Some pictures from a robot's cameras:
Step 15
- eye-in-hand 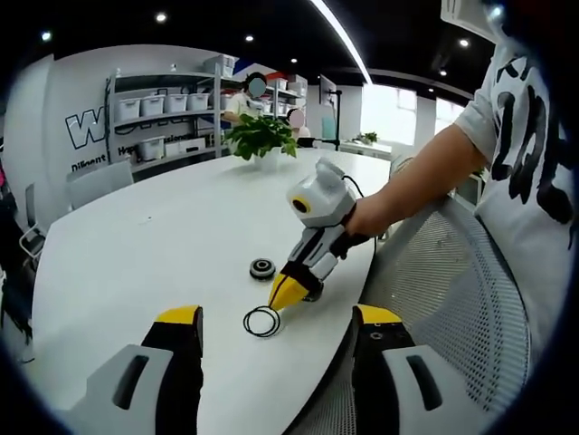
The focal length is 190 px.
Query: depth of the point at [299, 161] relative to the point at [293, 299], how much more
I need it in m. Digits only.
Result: 0.97
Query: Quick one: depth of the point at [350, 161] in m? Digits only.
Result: 1.30
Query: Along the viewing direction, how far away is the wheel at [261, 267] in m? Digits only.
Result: 0.31
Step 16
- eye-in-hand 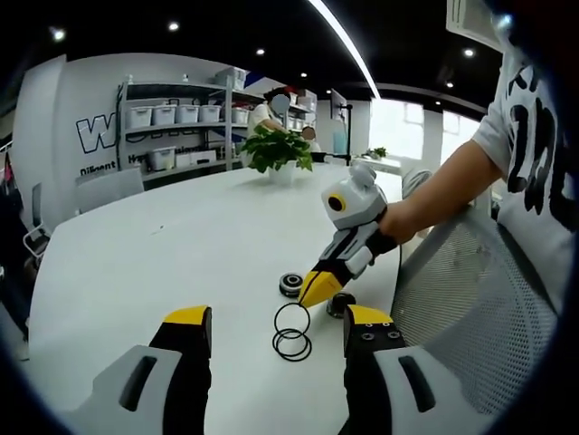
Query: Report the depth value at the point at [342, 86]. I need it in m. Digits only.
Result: 3.97
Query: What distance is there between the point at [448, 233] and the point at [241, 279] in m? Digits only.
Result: 0.39
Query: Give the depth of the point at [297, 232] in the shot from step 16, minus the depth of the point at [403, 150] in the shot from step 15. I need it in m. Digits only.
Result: -3.64
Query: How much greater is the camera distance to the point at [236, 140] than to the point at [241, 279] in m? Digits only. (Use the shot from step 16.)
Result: 2.64
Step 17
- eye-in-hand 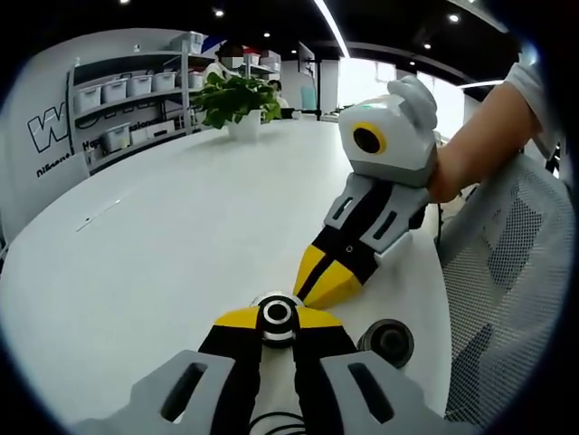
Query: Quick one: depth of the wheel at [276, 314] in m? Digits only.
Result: 0.12
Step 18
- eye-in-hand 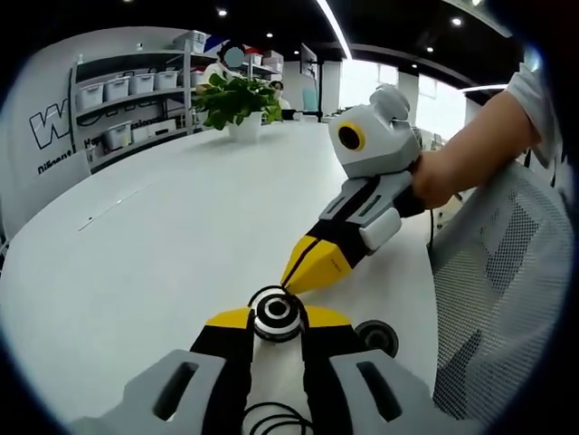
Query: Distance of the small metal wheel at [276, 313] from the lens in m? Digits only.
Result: 0.13
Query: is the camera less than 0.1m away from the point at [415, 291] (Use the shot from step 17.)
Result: No
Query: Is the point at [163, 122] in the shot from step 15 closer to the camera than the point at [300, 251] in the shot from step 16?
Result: No
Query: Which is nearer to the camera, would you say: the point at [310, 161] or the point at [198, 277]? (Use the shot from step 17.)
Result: point at [198, 277]
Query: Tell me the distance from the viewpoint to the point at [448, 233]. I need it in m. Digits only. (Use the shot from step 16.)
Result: 0.26
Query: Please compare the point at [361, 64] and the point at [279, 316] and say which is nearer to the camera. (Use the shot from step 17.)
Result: point at [279, 316]
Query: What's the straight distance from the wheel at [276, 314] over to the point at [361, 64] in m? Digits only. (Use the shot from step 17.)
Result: 5.57
